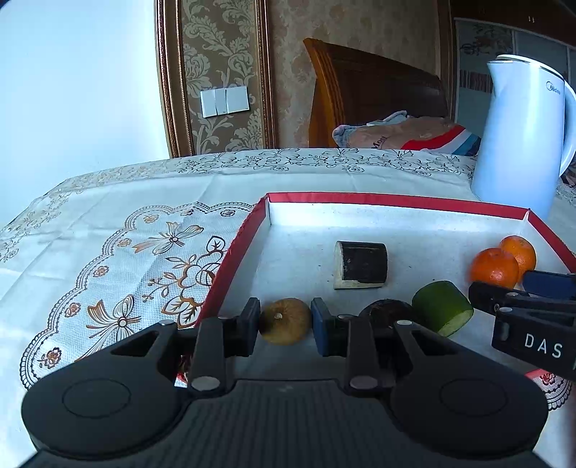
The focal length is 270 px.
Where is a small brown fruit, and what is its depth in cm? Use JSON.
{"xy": [285, 320], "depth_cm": 13.5}
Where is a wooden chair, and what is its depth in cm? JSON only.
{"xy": [374, 89], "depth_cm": 118.9}
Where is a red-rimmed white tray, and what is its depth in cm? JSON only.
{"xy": [396, 198], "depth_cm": 25.0}
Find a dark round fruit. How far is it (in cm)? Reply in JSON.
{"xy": [387, 313], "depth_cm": 14.1}
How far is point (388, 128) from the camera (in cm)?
104.8
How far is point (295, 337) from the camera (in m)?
0.136
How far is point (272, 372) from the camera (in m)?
0.139
